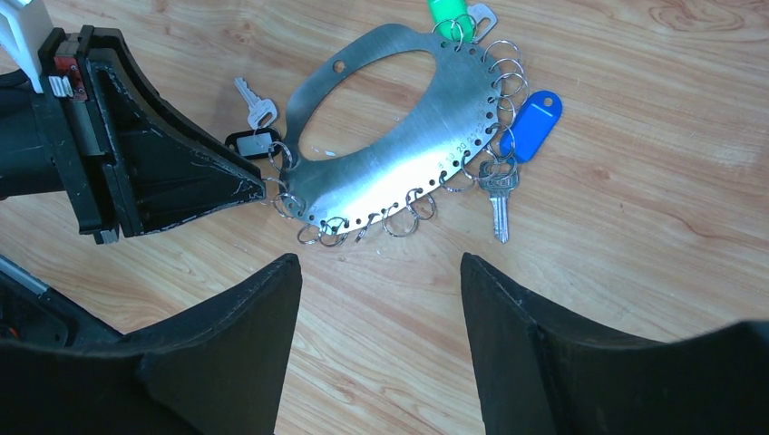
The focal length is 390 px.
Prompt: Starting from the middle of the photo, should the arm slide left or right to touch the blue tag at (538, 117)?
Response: right

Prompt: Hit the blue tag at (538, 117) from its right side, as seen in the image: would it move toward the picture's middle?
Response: yes

